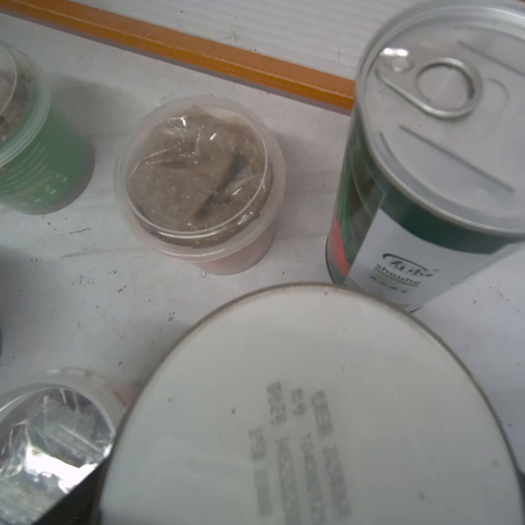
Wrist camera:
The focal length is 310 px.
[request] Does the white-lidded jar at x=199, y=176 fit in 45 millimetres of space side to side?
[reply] no
